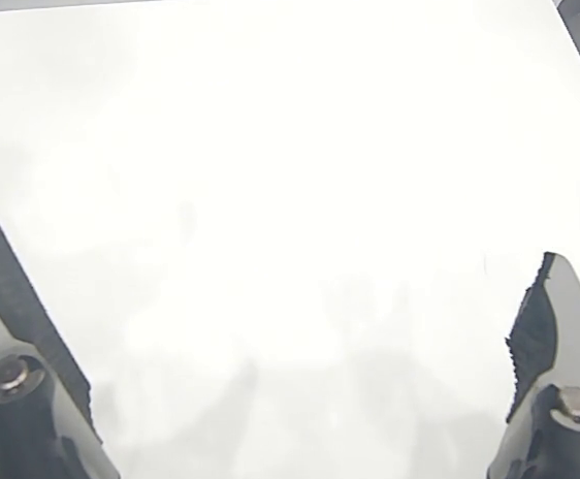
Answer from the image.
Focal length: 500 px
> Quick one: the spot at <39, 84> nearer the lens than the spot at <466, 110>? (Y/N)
Y
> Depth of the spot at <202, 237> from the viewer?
33.5 centimeters
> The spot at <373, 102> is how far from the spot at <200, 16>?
16.4 centimeters
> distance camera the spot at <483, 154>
49.7 centimeters
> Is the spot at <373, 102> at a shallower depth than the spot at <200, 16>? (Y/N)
N
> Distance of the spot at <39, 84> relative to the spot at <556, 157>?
52.8 centimeters
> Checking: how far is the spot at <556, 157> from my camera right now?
55.9 centimeters
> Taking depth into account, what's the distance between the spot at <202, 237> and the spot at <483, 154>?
31.5 centimeters
